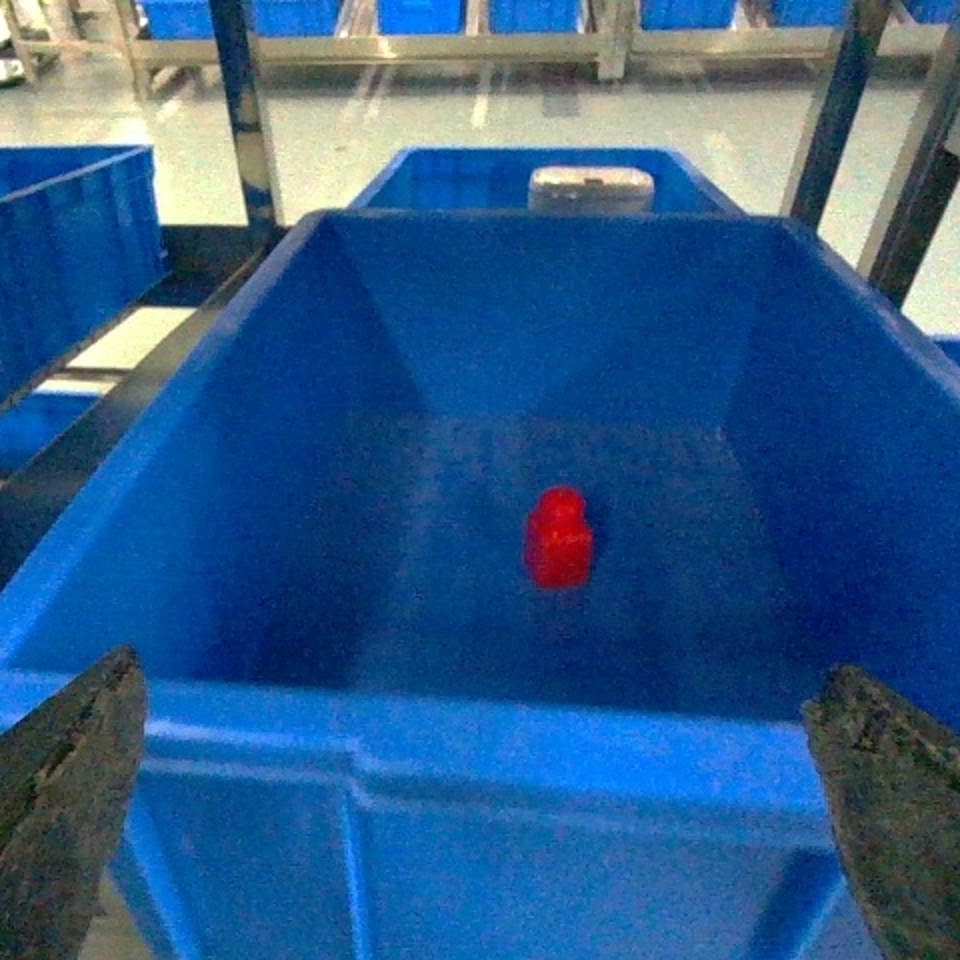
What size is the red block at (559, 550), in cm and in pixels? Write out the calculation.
Actual size ≈ 6.4 cm
Endpoints: (559, 487), (559, 589)
Size in pixels = 589 - 487 = 102 px
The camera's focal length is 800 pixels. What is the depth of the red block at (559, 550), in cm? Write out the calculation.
Distance from the camera = focal length * actual size / size in pixels = 800 * 6.4 / 102 = 50.2 cm
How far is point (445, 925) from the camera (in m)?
0.245
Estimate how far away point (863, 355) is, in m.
0.423
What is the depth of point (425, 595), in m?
0.493
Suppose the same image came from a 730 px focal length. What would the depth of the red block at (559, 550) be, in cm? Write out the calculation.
Distance from the camera = focal length * actual size / size in pixels = 730 * 6.4 / 102 = 45.8 cm
